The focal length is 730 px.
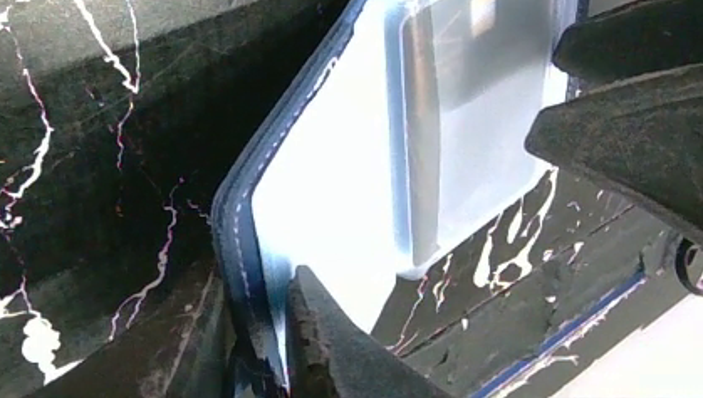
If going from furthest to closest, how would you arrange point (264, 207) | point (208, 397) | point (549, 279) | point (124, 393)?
1. point (549, 279)
2. point (264, 207)
3. point (208, 397)
4. point (124, 393)

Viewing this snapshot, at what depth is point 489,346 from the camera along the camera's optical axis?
332mm

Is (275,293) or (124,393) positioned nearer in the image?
(124,393)

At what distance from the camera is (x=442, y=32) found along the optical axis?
0.577ft

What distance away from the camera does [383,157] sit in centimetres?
18.8

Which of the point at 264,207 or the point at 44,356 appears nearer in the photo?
the point at 264,207

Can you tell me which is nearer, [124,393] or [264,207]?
[124,393]

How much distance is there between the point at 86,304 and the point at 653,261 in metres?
0.348

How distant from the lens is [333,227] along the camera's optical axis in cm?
17.3

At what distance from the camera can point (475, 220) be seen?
0.756 ft

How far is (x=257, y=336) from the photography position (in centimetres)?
13.8

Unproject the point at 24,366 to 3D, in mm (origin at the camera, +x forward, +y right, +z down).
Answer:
(154, -72, 37)

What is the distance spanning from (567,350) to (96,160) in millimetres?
319

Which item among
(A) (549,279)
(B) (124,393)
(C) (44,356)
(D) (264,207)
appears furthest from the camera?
(A) (549,279)

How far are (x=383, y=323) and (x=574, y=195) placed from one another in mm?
106

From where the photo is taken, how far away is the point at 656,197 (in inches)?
6.89

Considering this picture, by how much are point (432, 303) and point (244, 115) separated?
0.438ft

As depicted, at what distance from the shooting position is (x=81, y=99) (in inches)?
5.15

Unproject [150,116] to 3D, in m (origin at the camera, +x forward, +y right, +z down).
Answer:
(0.143, -0.041, -0.017)

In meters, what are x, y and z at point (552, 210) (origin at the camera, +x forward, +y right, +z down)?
(0.299, 0.078, 0.004)

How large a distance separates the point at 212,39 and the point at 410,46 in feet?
0.162

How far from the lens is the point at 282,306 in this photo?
143 mm

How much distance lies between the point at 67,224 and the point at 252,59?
0.052 meters
